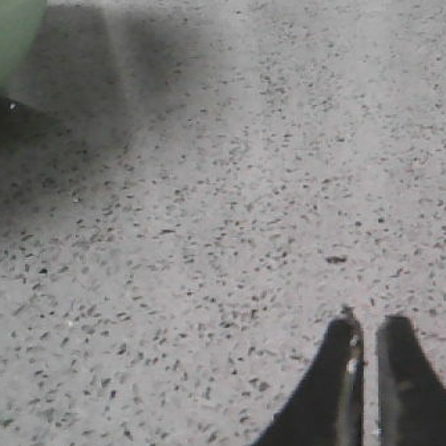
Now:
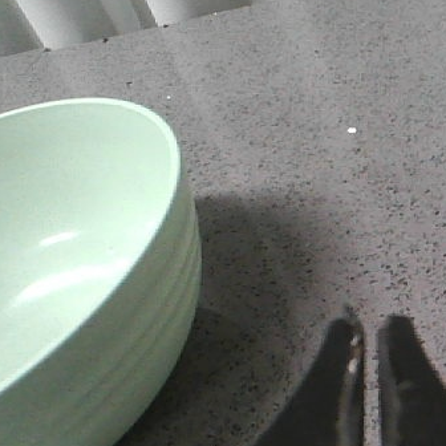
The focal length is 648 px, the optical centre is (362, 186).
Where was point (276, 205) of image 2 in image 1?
[155, 19]
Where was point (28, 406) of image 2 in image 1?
out of view
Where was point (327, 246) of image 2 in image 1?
[202, 55]
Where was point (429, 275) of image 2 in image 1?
[310, 88]
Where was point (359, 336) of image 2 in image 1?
on the gripper
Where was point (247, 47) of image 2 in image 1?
out of view
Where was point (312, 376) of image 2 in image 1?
on the gripper
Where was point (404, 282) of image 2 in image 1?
[281, 90]
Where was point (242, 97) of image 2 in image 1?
out of view
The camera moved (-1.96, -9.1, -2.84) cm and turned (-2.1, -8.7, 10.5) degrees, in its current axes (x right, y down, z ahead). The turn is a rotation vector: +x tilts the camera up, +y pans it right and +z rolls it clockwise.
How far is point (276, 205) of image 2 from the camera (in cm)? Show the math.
Same point in image 1: (155, 19)
Lens distortion: small
Corrected for the turn = (155, 19) rotated by (2.1, 8.7, -10.5) degrees = (229, 31)
Disparity in y = 31 − 205 = -174 px
Pixels from centre = 31 − 186 = -155 px
Depth = (focal length × move down − pixels from centre × move ahead) / disparity = (648 × (-9.1) − (-155) × (-2.84)) / (-174) = (-5896.8 − 440.2) / (-174) = -6337 / (-174) = 36.4 cm
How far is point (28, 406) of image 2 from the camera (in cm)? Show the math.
Same point in image 1: out of view, so can't triangulate
Depth ≈ 19.0 cm
